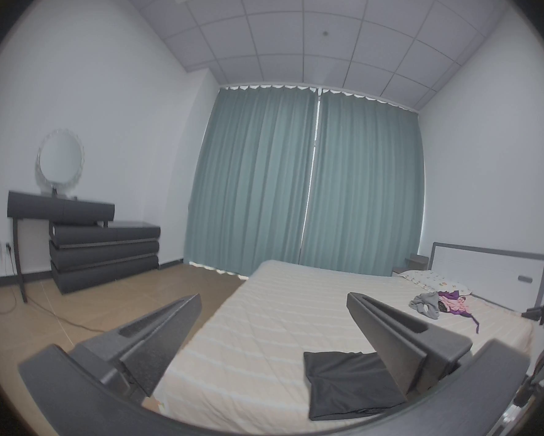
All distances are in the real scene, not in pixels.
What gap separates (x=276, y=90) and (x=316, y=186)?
1.665m

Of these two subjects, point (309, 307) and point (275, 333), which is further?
point (309, 307)

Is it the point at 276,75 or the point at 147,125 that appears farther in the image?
the point at 276,75

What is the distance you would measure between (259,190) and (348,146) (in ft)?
4.362

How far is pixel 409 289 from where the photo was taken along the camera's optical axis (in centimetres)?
103.4

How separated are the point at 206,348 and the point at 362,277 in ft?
4.945

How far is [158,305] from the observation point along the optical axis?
3.332 feet

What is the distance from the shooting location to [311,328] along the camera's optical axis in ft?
1.822

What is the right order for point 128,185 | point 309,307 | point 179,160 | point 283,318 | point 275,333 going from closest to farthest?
point 275,333
point 283,318
point 309,307
point 128,185
point 179,160

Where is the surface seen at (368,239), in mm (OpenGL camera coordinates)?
(1204, -267, -1807)

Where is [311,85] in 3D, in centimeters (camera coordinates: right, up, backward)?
(58.6, 201.3, -196.0)

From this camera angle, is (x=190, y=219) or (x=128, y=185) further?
(x=190, y=219)

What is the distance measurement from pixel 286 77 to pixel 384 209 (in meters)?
2.325

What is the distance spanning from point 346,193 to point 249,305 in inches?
67.81

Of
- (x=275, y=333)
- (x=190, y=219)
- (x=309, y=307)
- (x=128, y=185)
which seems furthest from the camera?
(x=190, y=219)

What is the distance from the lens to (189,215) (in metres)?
2.181

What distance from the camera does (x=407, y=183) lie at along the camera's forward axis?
1746mm

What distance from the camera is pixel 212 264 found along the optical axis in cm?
209.2

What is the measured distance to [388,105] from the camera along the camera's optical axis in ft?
5.948

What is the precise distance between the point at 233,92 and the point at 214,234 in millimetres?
2288

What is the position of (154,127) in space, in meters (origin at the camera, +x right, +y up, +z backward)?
(-1.482, 1.136, -1.578)

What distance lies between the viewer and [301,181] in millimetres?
1951

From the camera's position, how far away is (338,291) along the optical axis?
1.004 metres
